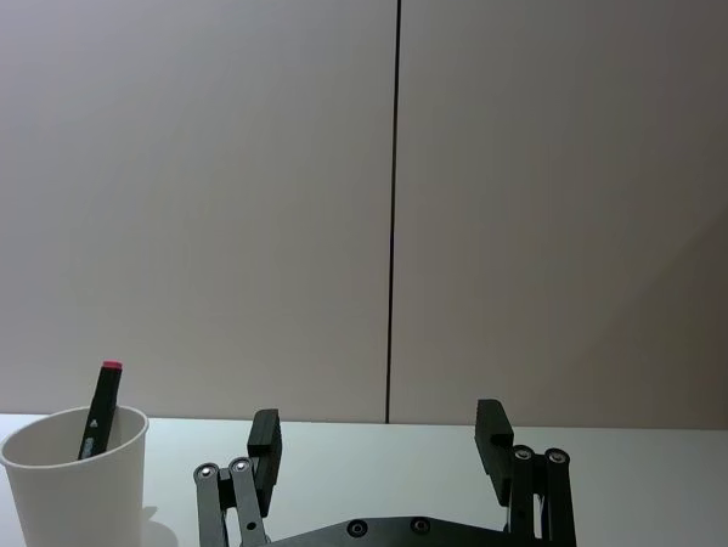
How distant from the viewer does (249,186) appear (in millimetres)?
537

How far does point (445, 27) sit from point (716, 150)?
321mm

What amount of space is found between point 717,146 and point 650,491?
369 millimetres

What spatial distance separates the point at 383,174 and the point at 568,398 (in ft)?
1.13

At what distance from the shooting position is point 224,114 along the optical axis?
52.3 cm

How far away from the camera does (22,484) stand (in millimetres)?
279

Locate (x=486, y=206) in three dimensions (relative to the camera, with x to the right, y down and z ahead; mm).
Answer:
(137, -75, 533)

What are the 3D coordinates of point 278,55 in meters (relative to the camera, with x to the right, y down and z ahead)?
(-0.091, -0.233, 0.512)

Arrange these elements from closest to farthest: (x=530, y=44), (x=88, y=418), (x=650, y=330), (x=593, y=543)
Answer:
(x=88, y=418)
(x=593, y=543)
(x=530, y=44)
(x=650, y=330)

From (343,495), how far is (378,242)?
0.871ft

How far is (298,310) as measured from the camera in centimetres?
56.1

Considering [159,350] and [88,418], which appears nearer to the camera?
[88,418]

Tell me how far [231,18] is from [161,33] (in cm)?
7.7

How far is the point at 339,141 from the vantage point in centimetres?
52.7

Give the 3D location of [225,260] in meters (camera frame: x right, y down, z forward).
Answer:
(-0.160, -0.015, 0.553)

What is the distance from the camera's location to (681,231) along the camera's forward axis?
0.53 meters

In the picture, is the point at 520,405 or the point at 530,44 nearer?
the point at 530,44

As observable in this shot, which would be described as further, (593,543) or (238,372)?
(238,372)

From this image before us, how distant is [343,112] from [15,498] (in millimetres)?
434

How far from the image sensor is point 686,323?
54.6cm

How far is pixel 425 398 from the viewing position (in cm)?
57.4

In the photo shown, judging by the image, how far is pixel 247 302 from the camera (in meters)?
0.56

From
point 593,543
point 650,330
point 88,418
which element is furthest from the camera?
point 650,330
